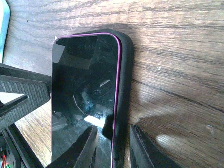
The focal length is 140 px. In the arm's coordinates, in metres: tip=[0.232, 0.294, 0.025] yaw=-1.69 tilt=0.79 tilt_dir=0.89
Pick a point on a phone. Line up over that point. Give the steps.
Phone: pixel (84, 77)
Where the gripper would land: (113, 133)
Offset right in the picture ≈ -0.025 m
Offset up in the picture ≈ 0.039 m
Picture right, in the arm's axes = (cos(yaw), sin(yaw)) = (cos(-1.69), sin(-1.69)) = (-0.119, -0.993)
Picture up, in the arm's axes = (-sin(yaw), cos(yaw)) = (0.993, -0.119)
Move = offset right · picture right + offset up · picture up = -0.025 · (-0.119, -0.993) + 0.039 · (0.993, -0.119) = (0.042, 0.020) m
Goal = tip + move = (0.232, 0.294) + (0.042, 0.020) = (0.274, 0.314) m
Distance to move = √(0.042² + 0.020²) = 0.047 m
Lined up already (within 0.02 m)? 0.047 ≥ 0.02, so no
